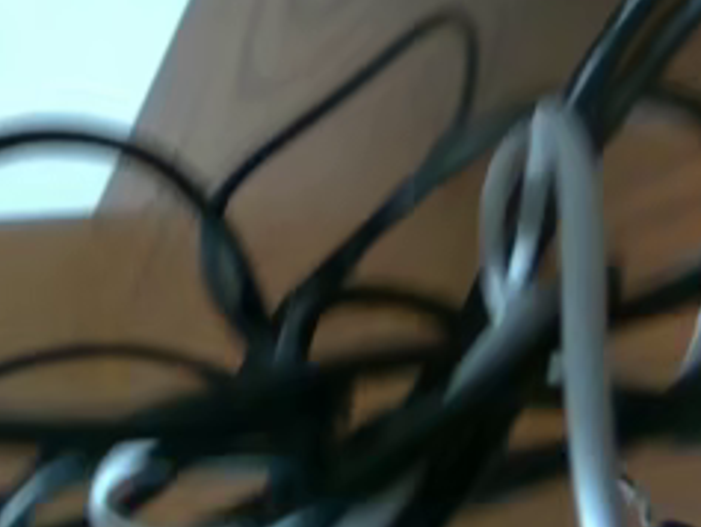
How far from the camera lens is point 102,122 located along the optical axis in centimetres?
83.3

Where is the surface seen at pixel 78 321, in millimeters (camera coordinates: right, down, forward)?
(-295, 63, 1016)

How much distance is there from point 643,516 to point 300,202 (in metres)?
0.26

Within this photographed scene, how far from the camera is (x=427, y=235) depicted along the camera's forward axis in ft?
1.33

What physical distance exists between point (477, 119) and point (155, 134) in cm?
45.9

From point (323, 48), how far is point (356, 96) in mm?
40

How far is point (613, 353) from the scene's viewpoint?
0.31 m

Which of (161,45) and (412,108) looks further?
(161,45)

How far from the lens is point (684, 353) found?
0.947ft

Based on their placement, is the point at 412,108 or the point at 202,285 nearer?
the point at 412,108

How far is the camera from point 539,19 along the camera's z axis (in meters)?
0.33

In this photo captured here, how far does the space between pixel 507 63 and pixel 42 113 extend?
54.0 centimetres

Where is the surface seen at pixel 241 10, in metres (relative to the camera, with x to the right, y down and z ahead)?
(-0.066, -0.151, 0.575)

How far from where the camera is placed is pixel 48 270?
3.339 feet

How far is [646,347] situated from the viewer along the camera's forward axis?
0.994 ft

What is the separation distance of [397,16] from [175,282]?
0.39m

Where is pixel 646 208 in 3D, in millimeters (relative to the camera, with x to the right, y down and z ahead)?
(81, -15, 299)

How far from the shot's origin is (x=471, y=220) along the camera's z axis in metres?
0.38

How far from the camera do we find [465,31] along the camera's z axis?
1.220 feet

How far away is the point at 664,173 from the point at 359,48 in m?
0.19
